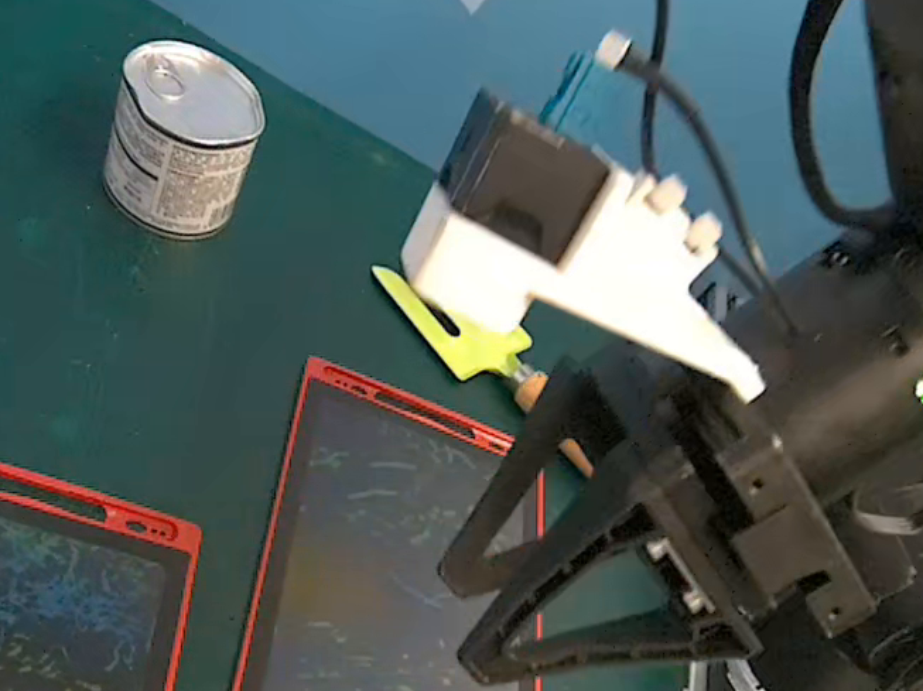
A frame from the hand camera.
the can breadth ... 70 mm.
